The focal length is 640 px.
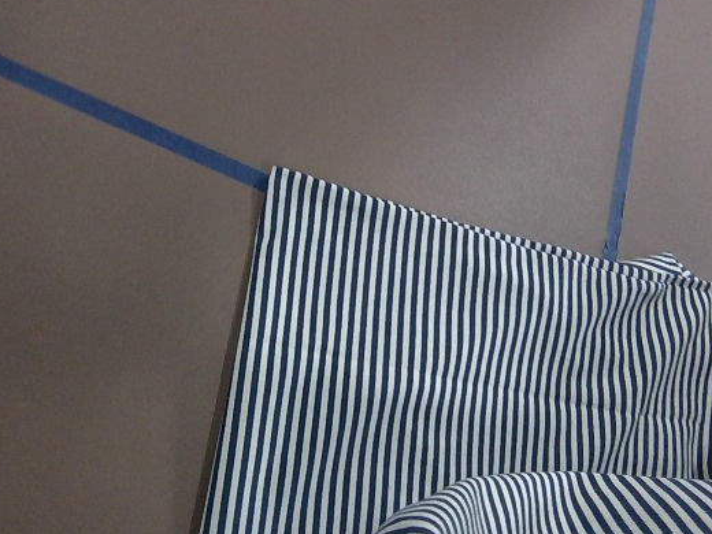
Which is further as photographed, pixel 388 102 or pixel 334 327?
pixel 388 102

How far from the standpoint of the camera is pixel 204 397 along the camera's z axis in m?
0.297

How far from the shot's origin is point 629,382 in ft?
1.179

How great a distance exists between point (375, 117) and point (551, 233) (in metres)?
0.125

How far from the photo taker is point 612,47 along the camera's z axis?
0.441m

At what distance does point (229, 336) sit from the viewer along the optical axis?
12.10 inches

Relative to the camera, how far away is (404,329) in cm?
33.4

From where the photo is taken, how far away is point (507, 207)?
376mm

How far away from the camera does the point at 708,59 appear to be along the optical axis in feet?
1.543

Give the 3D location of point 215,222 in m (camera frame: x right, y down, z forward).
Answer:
(-0.069, -0.022, 0.318)

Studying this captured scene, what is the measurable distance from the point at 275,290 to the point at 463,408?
4.53 inches

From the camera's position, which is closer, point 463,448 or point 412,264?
point 463,448

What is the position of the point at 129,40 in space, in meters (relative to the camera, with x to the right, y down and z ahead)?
(-0.115, -0.115, 0.330)

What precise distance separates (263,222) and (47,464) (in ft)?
0.481

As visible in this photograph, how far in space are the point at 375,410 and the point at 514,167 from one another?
17.2 cm

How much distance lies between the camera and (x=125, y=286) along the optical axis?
29.8 cm

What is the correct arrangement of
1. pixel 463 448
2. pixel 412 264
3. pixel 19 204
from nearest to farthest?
pixel 19 204 < pixel 463 448 < pixel 412 264

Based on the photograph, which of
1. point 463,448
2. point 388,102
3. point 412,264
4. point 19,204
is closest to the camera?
point 19,204

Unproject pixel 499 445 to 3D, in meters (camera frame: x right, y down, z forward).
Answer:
(0.075, 0.094, 0.329)

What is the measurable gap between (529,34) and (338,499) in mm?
313

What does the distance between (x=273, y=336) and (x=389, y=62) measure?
0.178 m

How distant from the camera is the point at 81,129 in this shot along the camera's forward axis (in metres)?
0.311

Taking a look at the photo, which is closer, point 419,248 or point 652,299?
point 419,248
